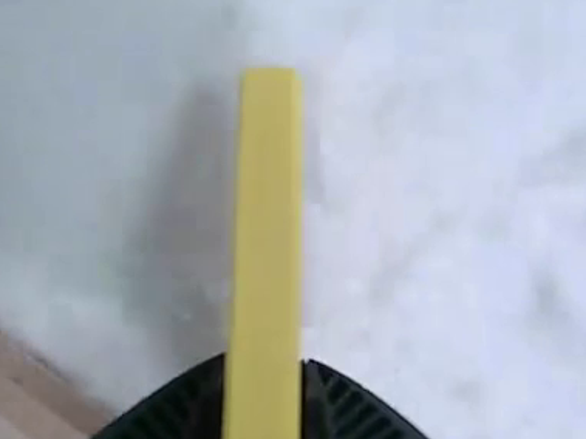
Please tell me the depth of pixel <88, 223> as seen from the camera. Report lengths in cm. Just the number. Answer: 12.9
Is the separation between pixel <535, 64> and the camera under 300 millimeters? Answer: Yes.
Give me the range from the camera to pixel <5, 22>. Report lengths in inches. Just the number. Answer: 4.6
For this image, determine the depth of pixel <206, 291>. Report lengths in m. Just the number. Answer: 0.134
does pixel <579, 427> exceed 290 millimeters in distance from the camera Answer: No.
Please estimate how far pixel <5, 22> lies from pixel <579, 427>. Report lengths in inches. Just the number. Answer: 5.2
